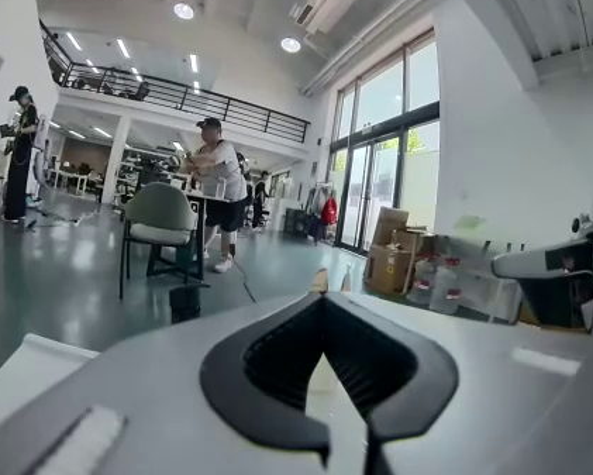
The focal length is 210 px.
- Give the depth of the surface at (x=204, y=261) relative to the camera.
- Maybe 2.48 meters.
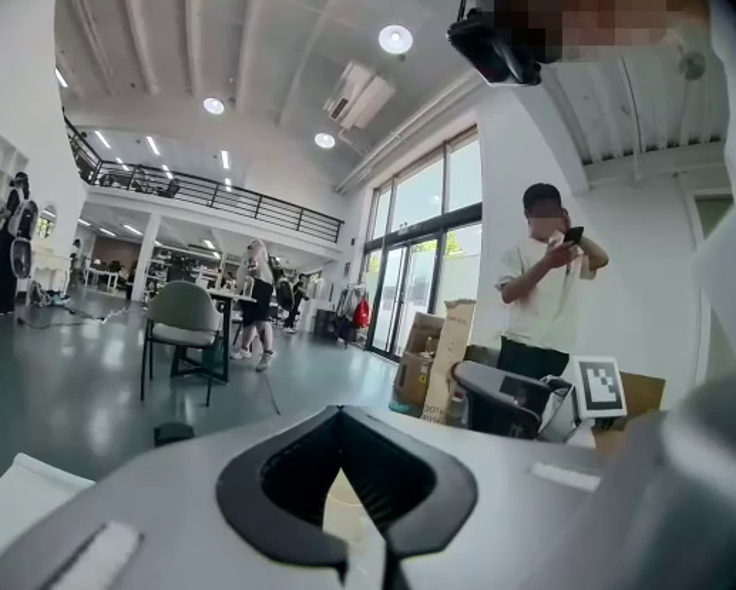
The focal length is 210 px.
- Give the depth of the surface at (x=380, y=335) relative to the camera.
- Maybe 4.66 meters.
